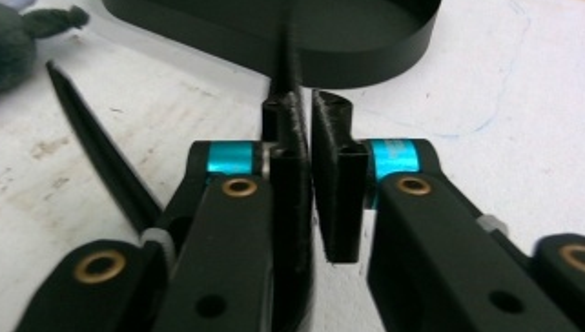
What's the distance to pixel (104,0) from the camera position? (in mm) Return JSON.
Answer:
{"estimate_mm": 307}
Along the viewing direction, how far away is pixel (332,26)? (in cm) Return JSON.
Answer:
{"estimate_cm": 30.0}
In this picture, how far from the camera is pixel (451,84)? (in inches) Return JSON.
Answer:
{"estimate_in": 10.2}
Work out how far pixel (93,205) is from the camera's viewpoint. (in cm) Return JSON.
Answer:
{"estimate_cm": 20.2}
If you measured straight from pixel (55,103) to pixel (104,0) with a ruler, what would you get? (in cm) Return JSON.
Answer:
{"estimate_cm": 11.0}
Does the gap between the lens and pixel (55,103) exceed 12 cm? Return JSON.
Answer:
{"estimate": true}
